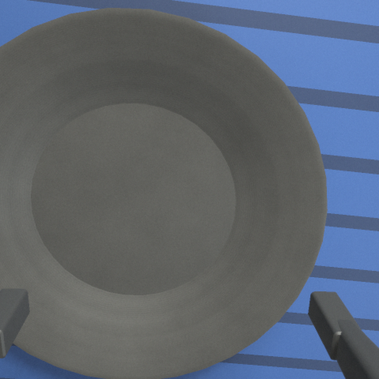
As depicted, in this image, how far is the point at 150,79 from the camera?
188mm

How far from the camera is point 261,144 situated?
195 millimetres

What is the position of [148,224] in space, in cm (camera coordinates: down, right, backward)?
(1.8, -2.1, -21.5)

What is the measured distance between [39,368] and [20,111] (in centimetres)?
15.2

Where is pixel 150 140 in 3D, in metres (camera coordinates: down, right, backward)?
(-0.023, -0.019, -0.202)

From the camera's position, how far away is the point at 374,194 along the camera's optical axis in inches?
8.64

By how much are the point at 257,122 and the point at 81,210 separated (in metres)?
0.096

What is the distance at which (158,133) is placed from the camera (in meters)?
0.201

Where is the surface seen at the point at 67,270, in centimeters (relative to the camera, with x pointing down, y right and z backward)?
(4.3, -6.5, -22.2)

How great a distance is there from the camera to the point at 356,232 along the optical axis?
8.89 inches

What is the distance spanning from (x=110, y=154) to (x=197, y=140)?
0.043m

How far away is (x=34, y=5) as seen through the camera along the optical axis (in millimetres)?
185

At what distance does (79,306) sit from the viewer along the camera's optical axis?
0.731 feet

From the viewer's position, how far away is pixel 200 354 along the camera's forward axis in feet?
0.724

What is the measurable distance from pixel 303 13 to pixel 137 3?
0.245 feet

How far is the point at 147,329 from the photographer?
22.6cm

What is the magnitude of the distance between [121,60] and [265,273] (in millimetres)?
124
